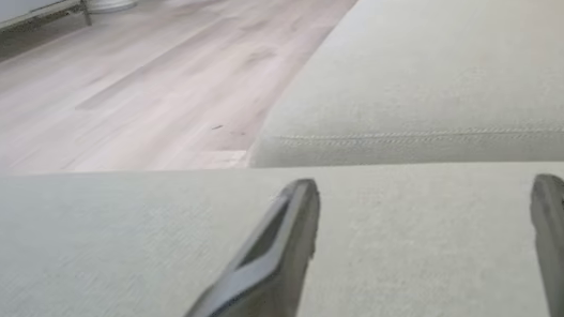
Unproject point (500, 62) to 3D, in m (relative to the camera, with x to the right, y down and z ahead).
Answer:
(0.280, -0.126, 0.645)

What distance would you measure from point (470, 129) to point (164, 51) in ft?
6.597

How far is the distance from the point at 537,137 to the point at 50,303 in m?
0.457

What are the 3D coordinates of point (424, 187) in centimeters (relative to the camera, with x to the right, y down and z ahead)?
(10.7, 2.3, 39.3)

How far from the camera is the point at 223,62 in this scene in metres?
2.132

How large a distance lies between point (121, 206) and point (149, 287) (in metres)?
0.125

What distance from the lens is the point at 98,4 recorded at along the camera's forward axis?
336.4cm

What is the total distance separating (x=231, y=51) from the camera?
7.414 feet

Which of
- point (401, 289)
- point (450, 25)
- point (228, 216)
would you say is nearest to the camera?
point (401, 289)

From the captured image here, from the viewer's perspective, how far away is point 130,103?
187.3cm

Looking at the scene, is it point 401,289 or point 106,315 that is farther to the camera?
point 106,315

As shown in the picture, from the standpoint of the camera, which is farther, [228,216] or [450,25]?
[450,25]

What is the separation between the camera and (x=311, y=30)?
2.421m

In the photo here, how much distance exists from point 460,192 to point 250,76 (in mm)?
1604

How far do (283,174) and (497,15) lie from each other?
0.566 metres

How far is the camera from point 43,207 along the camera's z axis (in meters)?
0.483

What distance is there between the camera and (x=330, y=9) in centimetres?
274.4

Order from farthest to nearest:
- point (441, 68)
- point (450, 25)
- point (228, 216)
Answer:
point (450, 25)
point (441, 68)
point (228, 216)

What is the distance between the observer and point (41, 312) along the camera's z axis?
34.6 cm

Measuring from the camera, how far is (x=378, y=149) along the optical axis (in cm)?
58.8

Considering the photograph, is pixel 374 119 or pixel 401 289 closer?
pixel 401 289

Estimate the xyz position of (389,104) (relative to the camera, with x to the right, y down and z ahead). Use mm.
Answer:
(126, -65, 621)

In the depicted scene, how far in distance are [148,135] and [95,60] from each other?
39.32 inches
